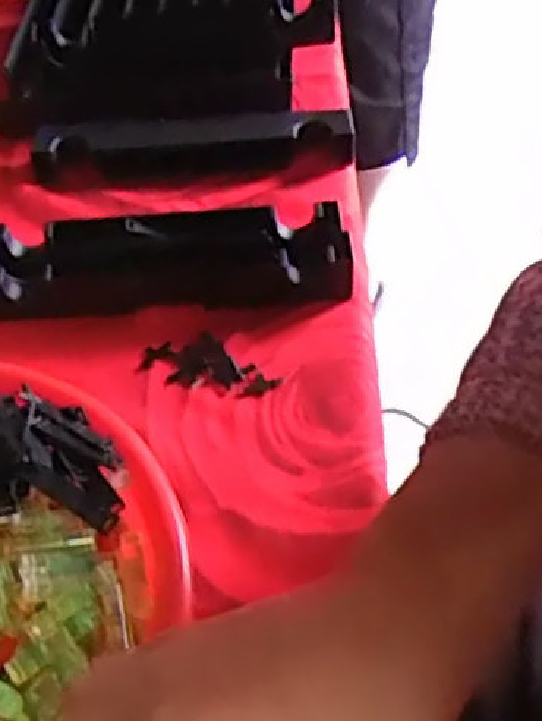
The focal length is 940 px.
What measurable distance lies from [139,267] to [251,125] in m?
0.140

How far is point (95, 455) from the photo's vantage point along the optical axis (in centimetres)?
40.3

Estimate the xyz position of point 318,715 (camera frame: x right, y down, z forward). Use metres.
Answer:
(0.012, 0.091, 0.242)

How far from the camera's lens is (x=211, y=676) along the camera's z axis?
0.800 feet

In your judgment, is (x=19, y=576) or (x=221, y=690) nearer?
(x=221, y=690)

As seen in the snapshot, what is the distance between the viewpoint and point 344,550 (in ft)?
1.323

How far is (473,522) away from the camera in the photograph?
280mm

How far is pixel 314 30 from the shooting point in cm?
62.9

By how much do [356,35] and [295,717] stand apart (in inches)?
30.92

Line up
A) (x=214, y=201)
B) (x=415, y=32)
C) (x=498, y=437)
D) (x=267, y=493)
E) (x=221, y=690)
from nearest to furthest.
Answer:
1. (x=221, y=690)
2. (x=498, y=437)
3. (x=267, y=493)
4. (x=214, y=201)
5. (x=415, y=32)

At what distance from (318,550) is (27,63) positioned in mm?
374

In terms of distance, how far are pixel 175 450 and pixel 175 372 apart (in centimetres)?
5.8

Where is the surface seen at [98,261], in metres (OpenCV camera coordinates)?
(-0.094, -0.054, 0.508)

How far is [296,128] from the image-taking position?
0.578 m

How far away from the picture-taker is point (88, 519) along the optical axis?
392mm

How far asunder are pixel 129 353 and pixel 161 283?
1.60 inches

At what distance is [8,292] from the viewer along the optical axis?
0.491 meters

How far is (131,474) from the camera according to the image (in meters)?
0.402

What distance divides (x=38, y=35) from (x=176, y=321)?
0.760 feet

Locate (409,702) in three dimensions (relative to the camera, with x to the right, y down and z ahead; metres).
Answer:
(0.037, 0.091, 0.253)

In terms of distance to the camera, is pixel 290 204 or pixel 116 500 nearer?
pixel 116 500

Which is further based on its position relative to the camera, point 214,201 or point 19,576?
point 214,201

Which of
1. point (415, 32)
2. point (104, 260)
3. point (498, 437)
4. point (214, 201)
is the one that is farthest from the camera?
point (415, 32)
